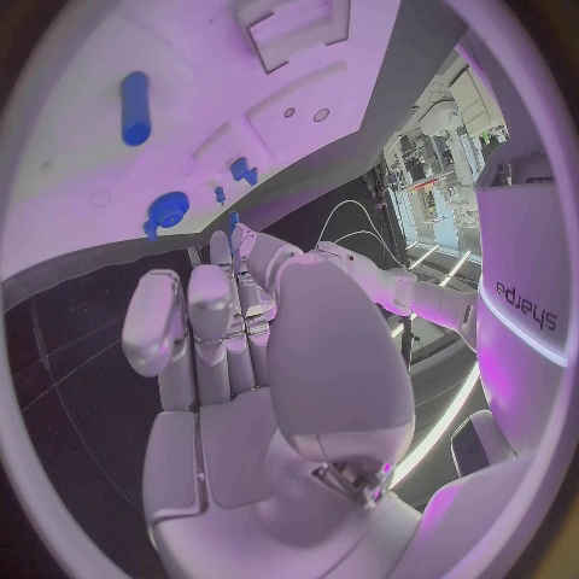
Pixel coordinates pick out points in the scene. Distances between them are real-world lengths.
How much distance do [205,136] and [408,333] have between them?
0.762 metres

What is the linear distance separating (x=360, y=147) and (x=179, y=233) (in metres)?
0.441

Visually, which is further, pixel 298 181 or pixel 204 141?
pixel 298 181

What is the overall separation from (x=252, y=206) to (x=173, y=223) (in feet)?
0.765

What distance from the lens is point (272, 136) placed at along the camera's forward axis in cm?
17.2

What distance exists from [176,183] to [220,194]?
0.212 feet

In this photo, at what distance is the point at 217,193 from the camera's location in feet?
0.692

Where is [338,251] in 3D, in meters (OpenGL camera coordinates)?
(0.114, 0.062, -0.322)

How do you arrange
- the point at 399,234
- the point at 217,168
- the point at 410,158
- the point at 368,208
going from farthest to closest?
1. the point at 410,158
2. the point at 399,234
3. the point at 368,208
4. the point at 217,168

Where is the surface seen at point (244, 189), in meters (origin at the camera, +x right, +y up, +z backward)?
(-0.074, 0.151, -0.283)

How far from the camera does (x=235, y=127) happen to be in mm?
133

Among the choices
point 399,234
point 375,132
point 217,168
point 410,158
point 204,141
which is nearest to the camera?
point 204,141

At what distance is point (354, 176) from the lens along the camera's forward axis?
53.9 centimetres

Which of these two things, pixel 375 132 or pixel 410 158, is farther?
pixel 410 158

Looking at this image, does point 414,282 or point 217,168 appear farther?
point 414,282

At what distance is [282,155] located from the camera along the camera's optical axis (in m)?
0.225

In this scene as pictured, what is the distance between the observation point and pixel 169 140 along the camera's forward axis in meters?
0.103

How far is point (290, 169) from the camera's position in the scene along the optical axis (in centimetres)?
29.2

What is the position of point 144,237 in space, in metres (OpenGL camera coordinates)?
(-0.237, 0.071, -0.213)

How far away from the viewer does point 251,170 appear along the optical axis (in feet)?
0.709

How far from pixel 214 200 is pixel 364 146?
1.180ft

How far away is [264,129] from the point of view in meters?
0.153

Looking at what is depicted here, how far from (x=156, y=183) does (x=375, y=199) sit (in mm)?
770
